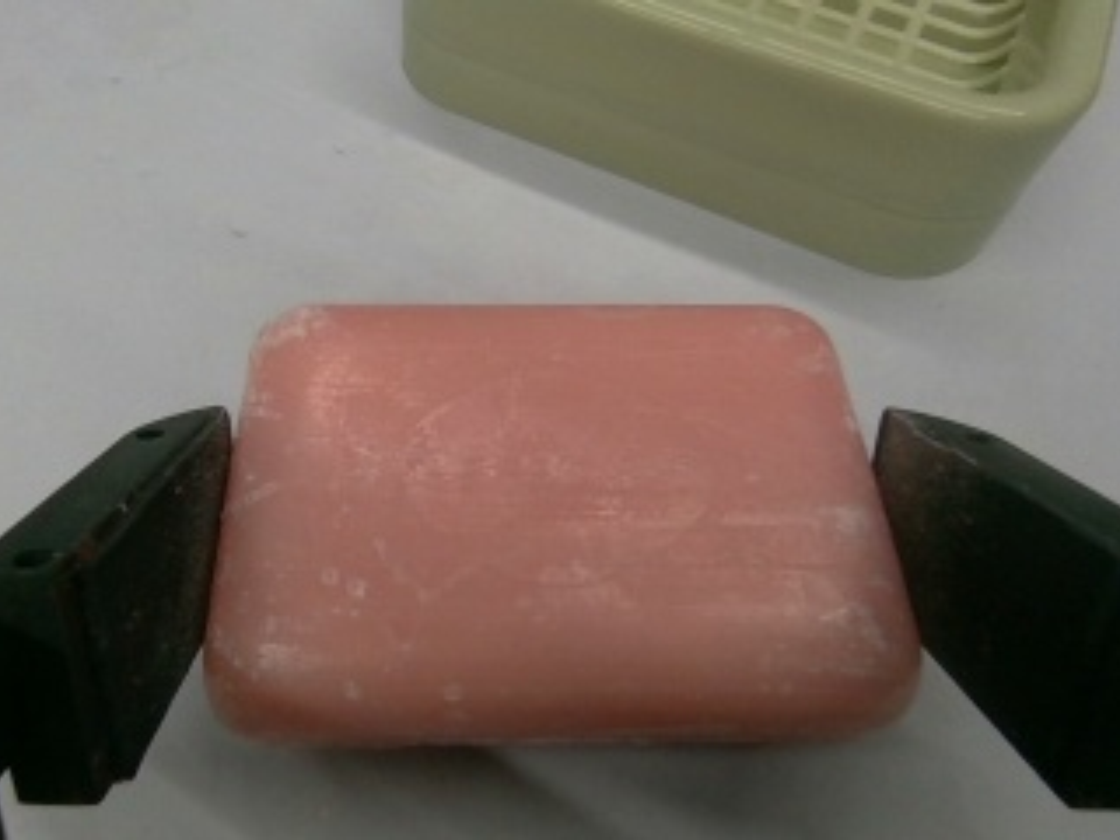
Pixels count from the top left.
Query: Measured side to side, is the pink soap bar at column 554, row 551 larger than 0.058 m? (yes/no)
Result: No
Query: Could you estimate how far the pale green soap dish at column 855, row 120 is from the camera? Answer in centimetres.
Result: It's 12 cm away.
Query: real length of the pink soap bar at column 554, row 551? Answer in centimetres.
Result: It's 7 cm long.
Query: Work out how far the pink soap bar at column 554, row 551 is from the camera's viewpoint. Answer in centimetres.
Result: It's about 7 cm away.
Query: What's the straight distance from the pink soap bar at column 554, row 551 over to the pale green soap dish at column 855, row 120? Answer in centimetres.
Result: I'd say 9 cm.
